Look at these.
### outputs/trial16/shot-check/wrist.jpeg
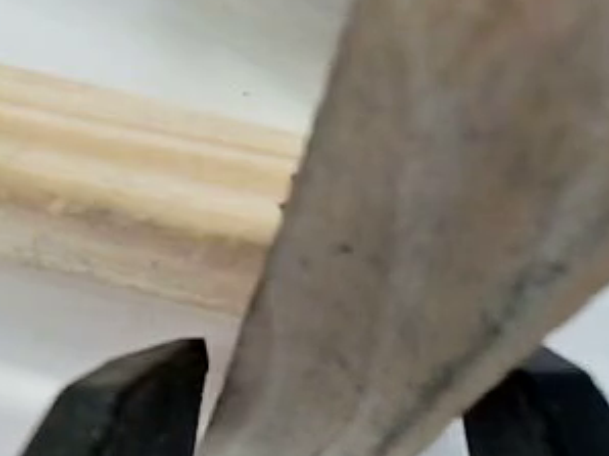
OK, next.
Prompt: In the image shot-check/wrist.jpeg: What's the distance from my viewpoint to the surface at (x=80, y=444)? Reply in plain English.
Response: 0.061 metres from the camera.

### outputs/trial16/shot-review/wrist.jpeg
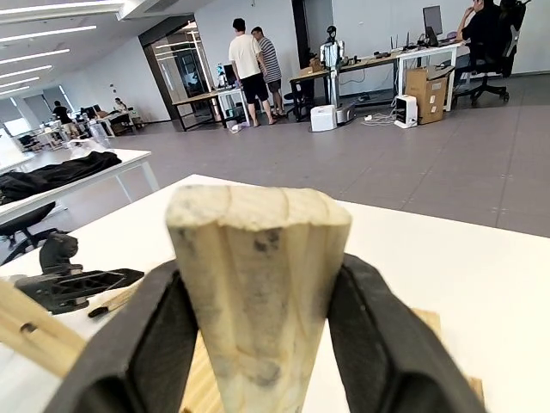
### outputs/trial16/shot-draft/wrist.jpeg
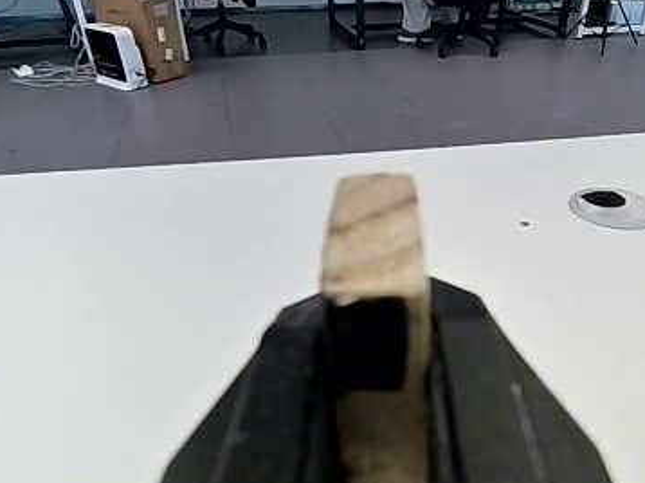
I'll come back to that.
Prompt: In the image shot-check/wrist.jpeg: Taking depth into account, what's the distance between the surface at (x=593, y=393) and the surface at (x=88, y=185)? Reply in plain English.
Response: About 0.078 metres, straight-line.

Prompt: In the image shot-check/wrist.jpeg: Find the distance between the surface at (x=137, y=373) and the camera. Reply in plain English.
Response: It's about 0.071 metres away.

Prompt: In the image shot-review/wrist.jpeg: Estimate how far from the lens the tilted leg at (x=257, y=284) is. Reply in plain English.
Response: Maybe 0.070 metres.

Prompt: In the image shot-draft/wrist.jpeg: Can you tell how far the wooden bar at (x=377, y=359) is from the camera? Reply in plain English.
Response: I'd estimate 0.069 metres.

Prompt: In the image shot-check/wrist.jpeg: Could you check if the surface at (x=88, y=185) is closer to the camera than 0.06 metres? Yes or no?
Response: No

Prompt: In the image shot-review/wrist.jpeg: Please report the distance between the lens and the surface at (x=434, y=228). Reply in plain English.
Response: The surface at (x=434, y=228) sits about 0.394 metres away.

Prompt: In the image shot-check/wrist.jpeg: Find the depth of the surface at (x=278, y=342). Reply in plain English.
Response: 0.074 metres or so.

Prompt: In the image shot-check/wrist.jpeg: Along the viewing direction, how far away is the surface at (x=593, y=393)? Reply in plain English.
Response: Close to 0.066 metres.

